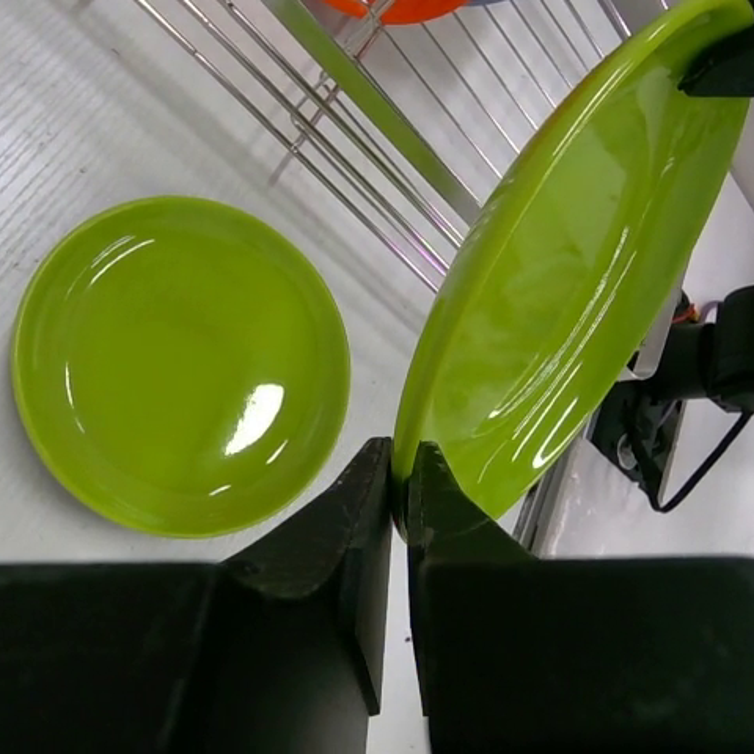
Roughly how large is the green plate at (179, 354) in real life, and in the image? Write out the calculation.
Actual size ≈ 14.5 cm
Opposite edges: (179, 198), (179, 536)
Size in pixels = 536 − 198 = 338 px
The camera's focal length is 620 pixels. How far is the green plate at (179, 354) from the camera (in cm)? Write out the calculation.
Depth = focal length × actual size ÷ size in pixels = 620 × 14.5 ÷ 338 = 26.6 cm
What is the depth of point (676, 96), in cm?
16.1
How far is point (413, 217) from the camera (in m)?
0.385
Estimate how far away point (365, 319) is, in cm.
35.6
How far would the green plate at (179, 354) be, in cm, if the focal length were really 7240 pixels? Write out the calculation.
Depth = focal length × actual size ÷ size in pixels = 7240 × 14.5 ÷ 338 = 310.6 cm
